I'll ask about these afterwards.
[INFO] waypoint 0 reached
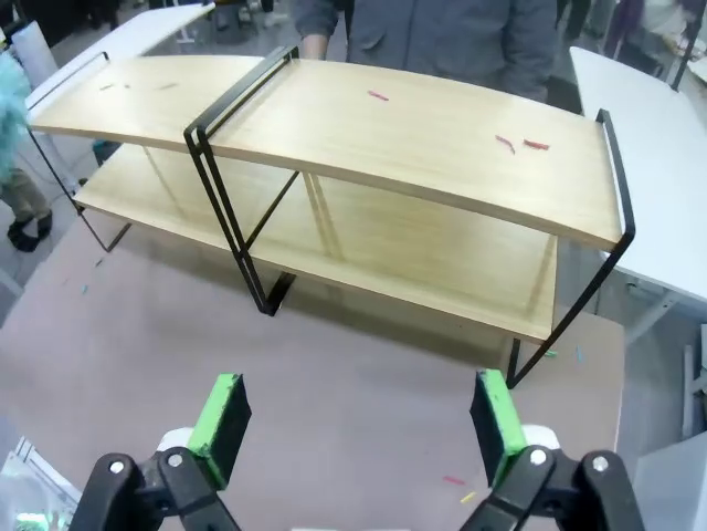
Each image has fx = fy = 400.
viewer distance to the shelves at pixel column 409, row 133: 36 cm
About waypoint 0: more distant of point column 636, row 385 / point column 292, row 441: point column 636, row 385
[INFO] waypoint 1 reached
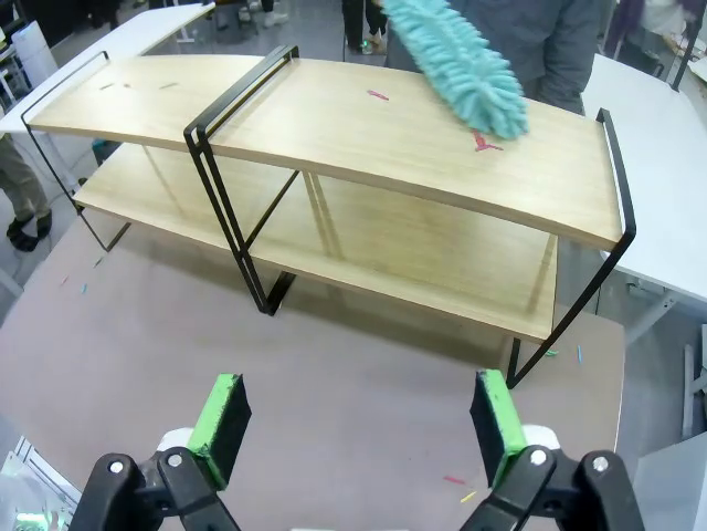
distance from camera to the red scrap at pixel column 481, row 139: 35 cm
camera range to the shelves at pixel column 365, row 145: 35 cm
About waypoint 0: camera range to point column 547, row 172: 33 cm
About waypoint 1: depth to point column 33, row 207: 161 cm
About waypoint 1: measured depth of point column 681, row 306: 134 cm
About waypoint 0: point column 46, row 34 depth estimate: 311 cm
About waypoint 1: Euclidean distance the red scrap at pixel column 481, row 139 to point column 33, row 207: 221 cm
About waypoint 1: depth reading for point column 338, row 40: 339 cm
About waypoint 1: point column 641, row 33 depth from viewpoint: 175 cm
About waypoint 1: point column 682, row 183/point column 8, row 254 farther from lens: point column 8, row 254
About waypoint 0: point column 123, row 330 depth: 64 cm
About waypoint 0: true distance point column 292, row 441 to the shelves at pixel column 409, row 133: 43 cm
